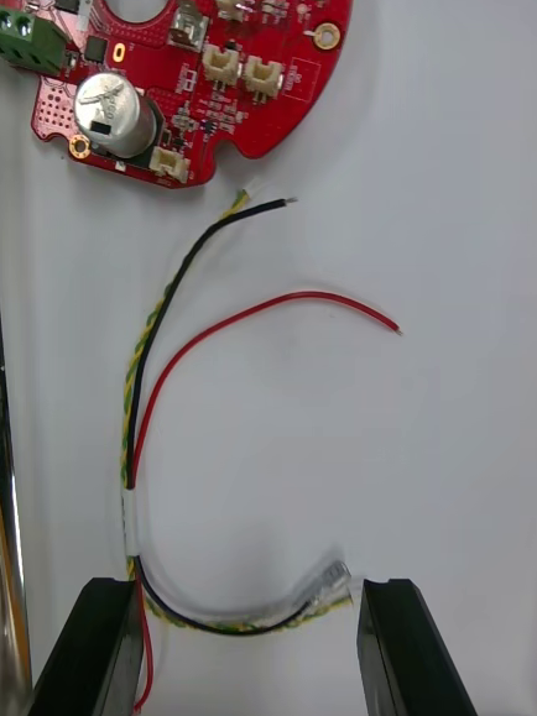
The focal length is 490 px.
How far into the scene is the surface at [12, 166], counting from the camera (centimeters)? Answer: approx. 13.2 centimetres
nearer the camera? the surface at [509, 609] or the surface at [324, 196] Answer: the surface at [324, 196]
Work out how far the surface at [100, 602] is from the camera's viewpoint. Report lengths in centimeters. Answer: approx. 9.6 centimetres
